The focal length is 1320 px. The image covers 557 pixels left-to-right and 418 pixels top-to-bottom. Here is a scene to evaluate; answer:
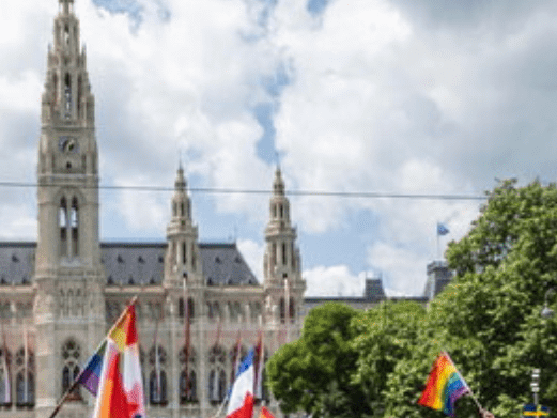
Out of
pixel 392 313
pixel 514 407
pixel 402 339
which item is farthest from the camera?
pixel 392 313

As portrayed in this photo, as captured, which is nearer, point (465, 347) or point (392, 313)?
point (465, 347)

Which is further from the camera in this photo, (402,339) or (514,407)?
(402,339)

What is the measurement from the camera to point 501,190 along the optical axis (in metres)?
42.4

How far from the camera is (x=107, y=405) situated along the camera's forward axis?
4651 millimetres

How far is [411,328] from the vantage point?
1918 inches

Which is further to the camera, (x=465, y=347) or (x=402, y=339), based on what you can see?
(x=402, y=339)

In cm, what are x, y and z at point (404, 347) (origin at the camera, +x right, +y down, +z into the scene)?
(434, 479, 4564)

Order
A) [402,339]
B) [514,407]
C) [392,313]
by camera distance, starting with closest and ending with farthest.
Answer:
[514,407], [402,339], [392,313]

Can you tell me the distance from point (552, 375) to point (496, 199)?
7.09 m

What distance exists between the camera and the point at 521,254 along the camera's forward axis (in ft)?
132

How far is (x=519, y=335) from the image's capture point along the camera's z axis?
38.6m

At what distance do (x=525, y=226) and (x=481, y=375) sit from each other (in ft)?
16.3

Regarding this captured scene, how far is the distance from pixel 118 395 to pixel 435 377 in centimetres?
960

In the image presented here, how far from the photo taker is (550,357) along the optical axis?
37.6m

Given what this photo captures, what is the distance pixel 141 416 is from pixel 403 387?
31.6 m

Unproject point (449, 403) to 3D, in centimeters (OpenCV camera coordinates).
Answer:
(176, 200, 1363)

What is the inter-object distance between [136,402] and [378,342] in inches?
1698

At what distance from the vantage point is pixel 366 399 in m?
73.5

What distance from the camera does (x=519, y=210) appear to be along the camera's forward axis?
4201 centimetres

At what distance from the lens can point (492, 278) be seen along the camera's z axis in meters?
40.1

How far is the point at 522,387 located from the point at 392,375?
6.56m

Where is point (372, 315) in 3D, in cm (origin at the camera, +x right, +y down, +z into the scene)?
(490, 558, 6904)
